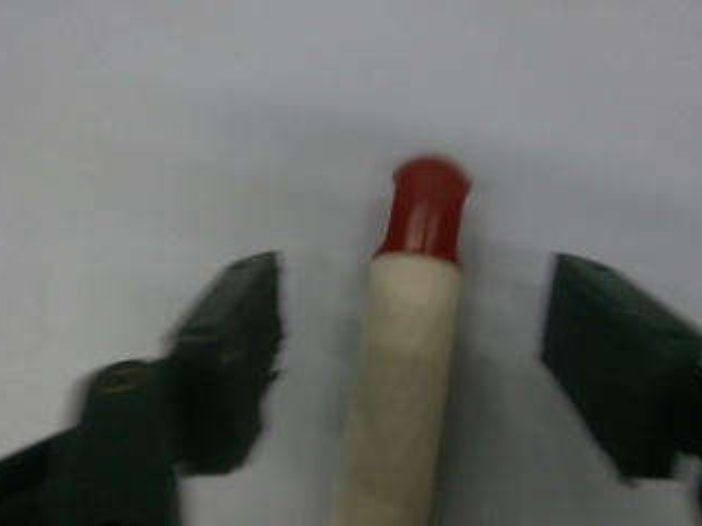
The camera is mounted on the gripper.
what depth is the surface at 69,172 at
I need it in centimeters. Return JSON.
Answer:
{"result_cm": 15.3}
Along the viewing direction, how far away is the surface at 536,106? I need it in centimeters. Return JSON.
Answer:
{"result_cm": 15.4}
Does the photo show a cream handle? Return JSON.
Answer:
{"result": true}
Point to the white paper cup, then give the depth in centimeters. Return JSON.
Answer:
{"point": null, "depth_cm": null}
